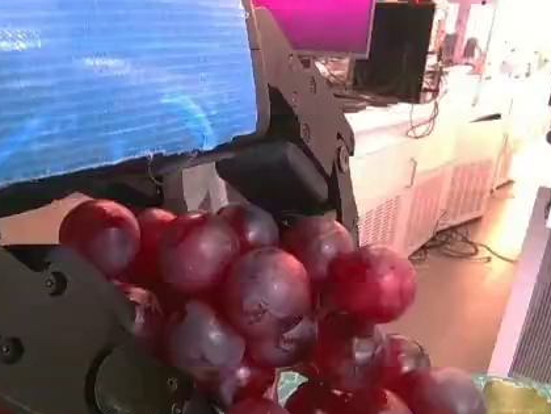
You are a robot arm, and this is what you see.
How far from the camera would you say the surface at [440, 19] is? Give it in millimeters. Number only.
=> 2004
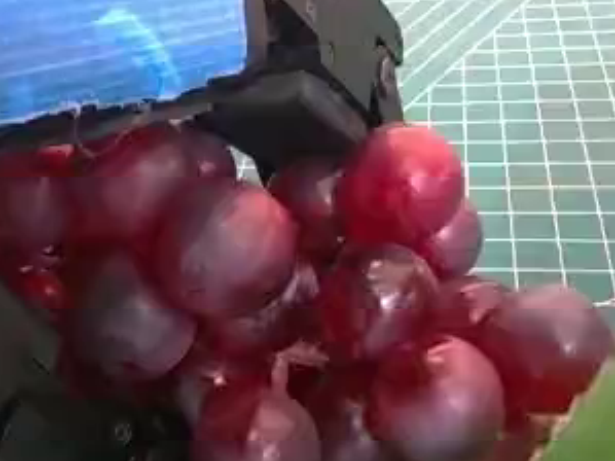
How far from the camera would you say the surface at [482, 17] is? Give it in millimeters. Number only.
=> 277
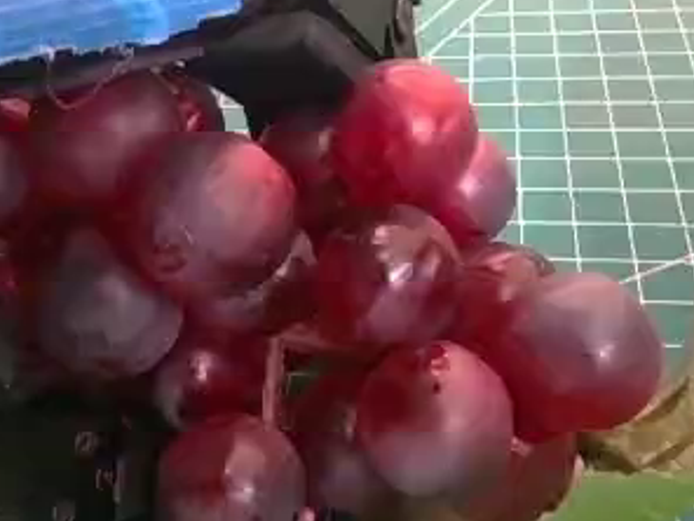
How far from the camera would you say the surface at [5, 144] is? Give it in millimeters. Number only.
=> 95
